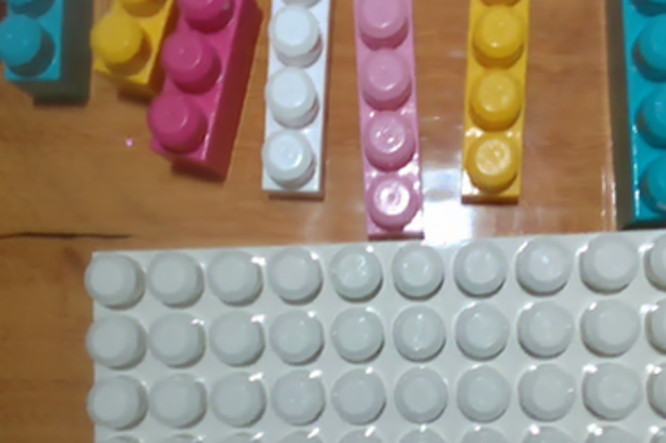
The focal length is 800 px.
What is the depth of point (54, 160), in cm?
46.1
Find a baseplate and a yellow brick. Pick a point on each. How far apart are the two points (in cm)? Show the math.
Baseplate: at (528, 388), depth ≈ 40.2 cm
Yellow brick: at (493, 98), depth ≈ 40.1 cm
Gap across the image ≈ 14.7 cm
Depth gap = 40.2 - 40.1 = 0.1 cm
Straight-line distance = √(gap across the image² + depth gap²) = √(14.7² + 0.1²) = 14.7 cm
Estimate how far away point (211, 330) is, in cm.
41.4
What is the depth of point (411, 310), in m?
0.41
